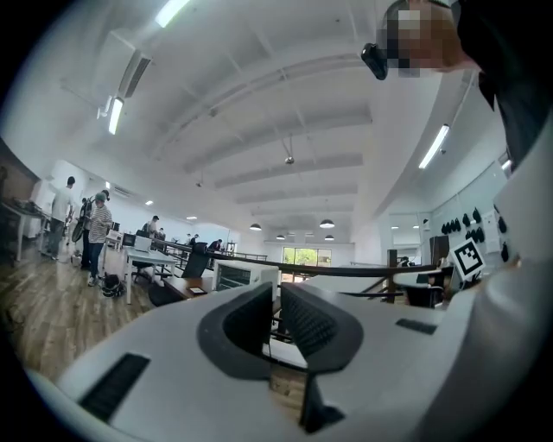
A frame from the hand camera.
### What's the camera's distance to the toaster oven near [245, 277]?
102.9 cm.

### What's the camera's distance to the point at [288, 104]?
195.2 cm.

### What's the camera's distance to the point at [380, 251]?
282.8 cm.

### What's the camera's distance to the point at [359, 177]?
380.3 cm.

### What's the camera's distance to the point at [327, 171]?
379.6 cm.

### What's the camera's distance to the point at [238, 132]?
265.5 cm.

